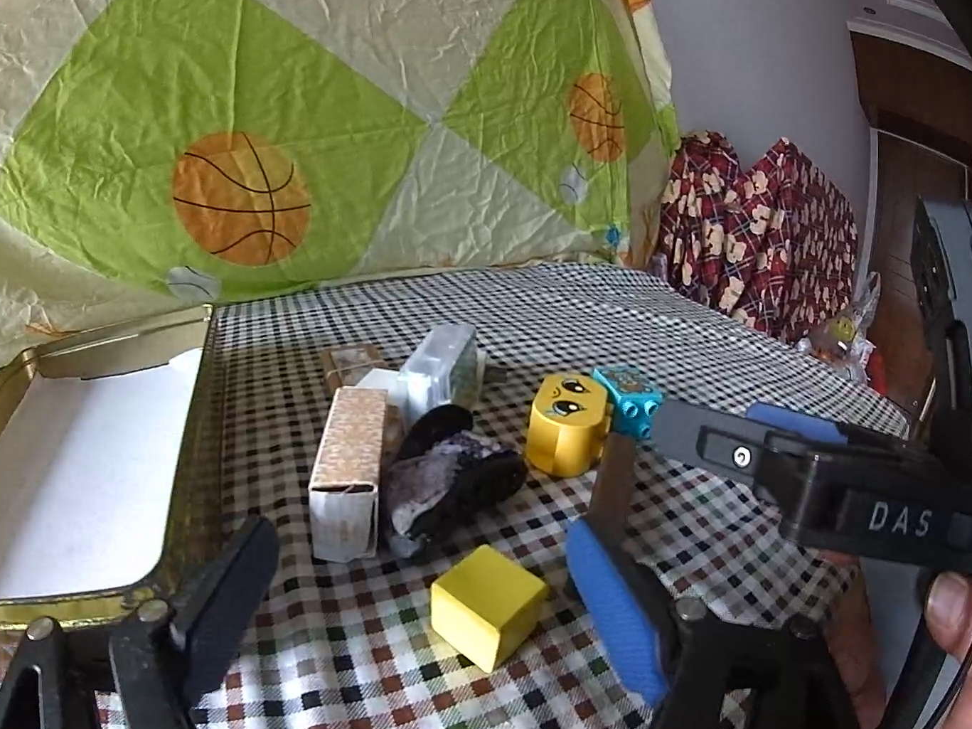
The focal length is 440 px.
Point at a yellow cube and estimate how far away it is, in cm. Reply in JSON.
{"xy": [487, 605], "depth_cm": 11.9}
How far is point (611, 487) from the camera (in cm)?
17.0
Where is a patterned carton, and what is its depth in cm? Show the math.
Pixel: (353, 466)
Opposite edges: (311, 471), (380, 478)
Size in pixels = √((380 - 311)² + (478 - 471)²) = 69 px
Actual size ≈ 2.6 cm
Depth = focal length × actual size / size in pixels = 440 × 2.6 / 69 = 16.6 cm
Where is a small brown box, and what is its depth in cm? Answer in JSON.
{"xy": [353, 360], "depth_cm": 30.1}
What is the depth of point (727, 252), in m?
0.690
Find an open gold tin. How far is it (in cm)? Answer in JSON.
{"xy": [177, 459], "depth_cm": 14.1}
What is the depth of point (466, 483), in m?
0.174
